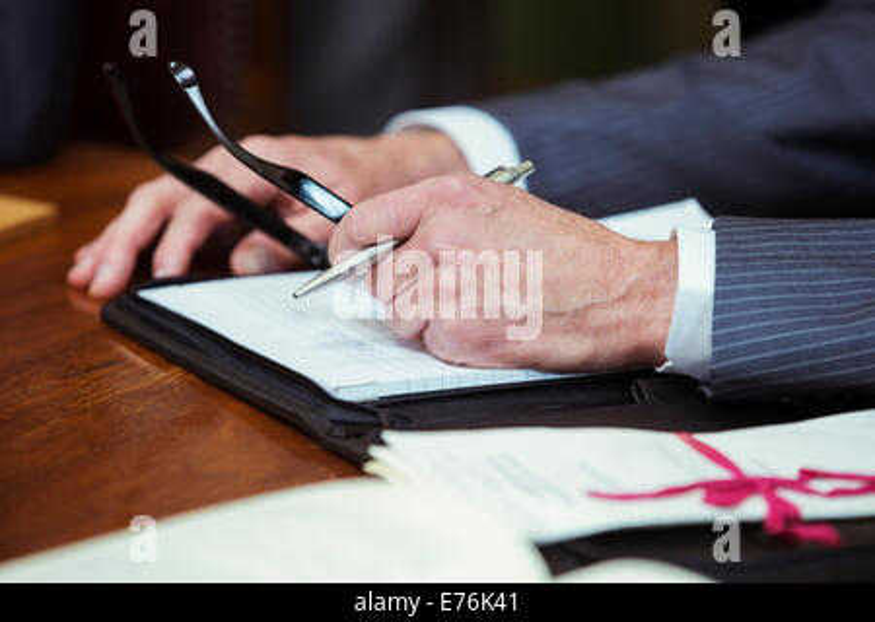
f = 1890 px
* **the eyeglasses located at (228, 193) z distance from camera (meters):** 0.98
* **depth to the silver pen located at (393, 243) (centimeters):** 83
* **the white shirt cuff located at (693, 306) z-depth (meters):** 0.82
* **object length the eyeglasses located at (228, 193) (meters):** 0.15
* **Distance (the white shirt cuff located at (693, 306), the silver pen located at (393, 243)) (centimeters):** 13
